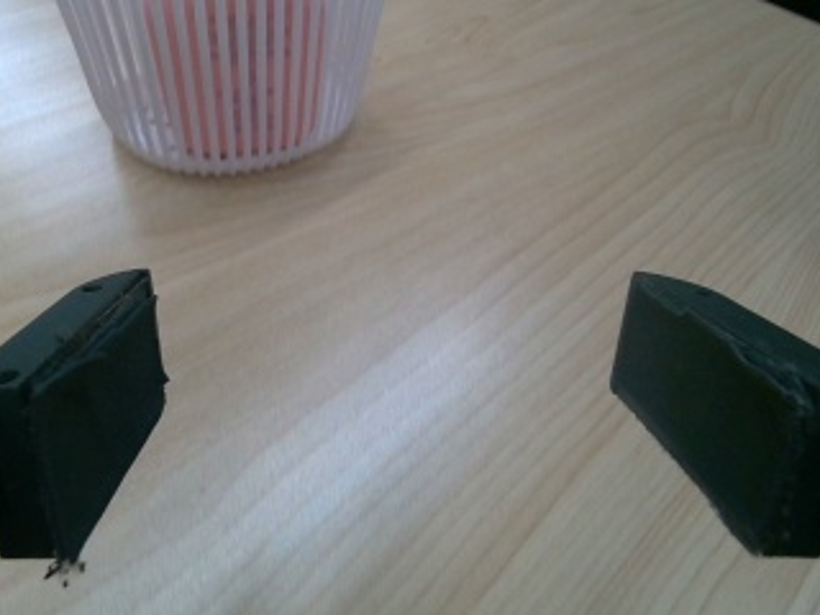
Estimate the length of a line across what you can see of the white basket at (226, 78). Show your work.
Physical size ≈ 11.6 cm
Opposite edges: (90, 87), (362, 87)
Size in pixels = 362 − 90 = 272 px
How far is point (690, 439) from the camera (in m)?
0.081
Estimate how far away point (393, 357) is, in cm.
20.5
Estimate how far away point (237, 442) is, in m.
0.180
